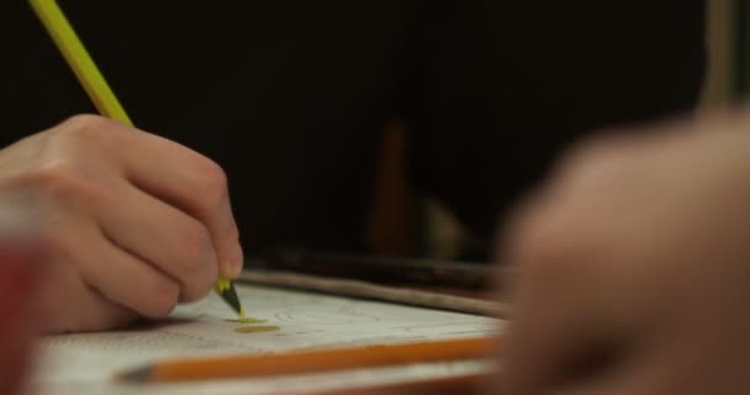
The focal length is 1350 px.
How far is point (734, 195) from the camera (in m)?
0.321
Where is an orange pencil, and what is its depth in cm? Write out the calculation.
Pixel: (310, 359)
Edges: (117, 378), (495, 348)
Size in the image = √((495 - 117)² + (378 - 348)²) = 379 px
Physical size ≈ 11.5 cm
Distance = focal length × physical size / size in the image = 1350 × 11.5 / 379 = 41.0 cm
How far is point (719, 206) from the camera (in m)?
0.322
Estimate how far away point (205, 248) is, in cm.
54.5
